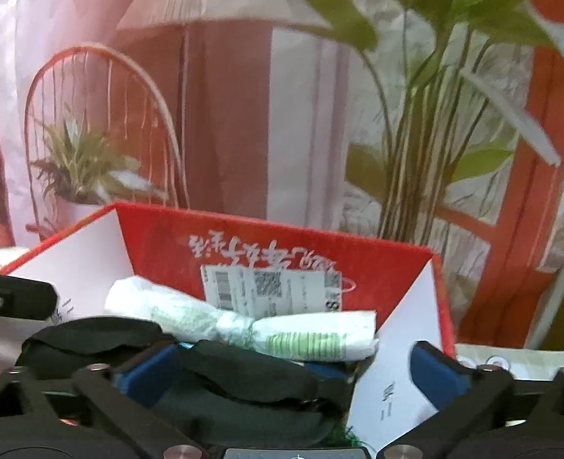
I need to know which is nearer the camera, the spot at pixel column 384, row 399 or the white-and-green wrapped roll located at column 311, row 333.
Answer:
spot at pixel column 384, row 399
What distance separates the white-and-green wrapped roll located at column 311, row 333 from the spot at pixel column 486, row 123 (inches)? Just the number.
Answer:
11.1
Let me check the distance from the spot at pixel column 366, row 51 to the spot at pixel column 201, row 160. Give it in inches. Just the number.
Answer:
9.3
Which of the spot at pixel column 514, row 161 or the spot at pixel column 201, row 160 is the shorter distance from the camera?
Answer:
spot at pixel column 514, row 161
How far is the spot at pixel column 152, row 6 from where the picture was taken (inches)? Just the number.
Answer:
15.5
Is it the spot at pixel column 105, row 20 or the spot at pixel column 486, row 123 that's closer to the camera?
Answer:
spot at pixel column 486, row 123
